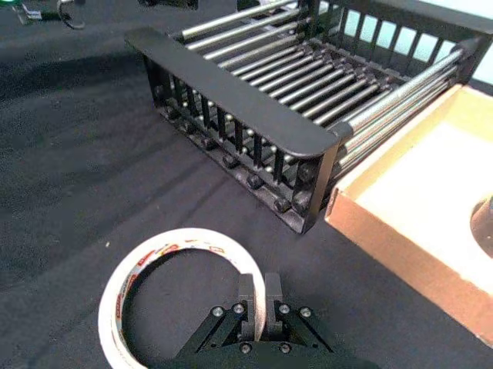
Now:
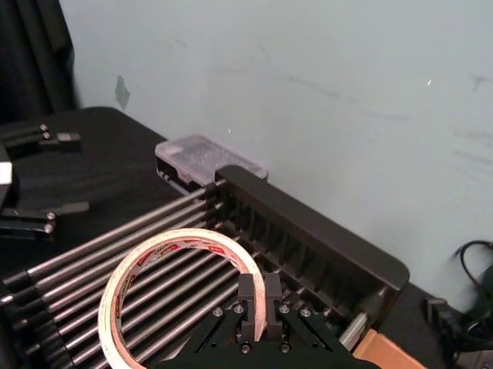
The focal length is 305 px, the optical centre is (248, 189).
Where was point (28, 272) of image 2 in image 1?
[181, 31]
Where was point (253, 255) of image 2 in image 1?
[340, 60]
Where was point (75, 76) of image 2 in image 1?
out of view
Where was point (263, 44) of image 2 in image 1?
out of view
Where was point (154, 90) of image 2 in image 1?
out of view
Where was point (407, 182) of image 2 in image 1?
out of view
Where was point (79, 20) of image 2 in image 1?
out of view
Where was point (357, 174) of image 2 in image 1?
out of view
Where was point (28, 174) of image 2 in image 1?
[122, 17]
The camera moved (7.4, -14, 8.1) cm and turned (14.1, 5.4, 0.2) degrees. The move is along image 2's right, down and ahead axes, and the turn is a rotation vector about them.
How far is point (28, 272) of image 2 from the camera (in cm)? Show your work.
In image 1: (181, 31)
Lens distortion: small
With the camera's turn undone = (181, 31) rotated by (-14.1, -5.4, -0.2) degrees = (157, 115)
Parallax in y = 115 - 272 = -157 px
Pixels from centre = 115 - 189 = -74 px
Depth = (focal length * move down - pixels from centre * move ahead) / parallax = (305 * (-14) - (-74) * 8.1) / (-157) = (-4270 - (-599.4)) / (-157) = -3670.6 / (-157) = 23.4 cm
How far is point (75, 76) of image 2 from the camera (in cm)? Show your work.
In image 1: out of view, so can't triangulate
Depth by eye ≈ 84.7 cm
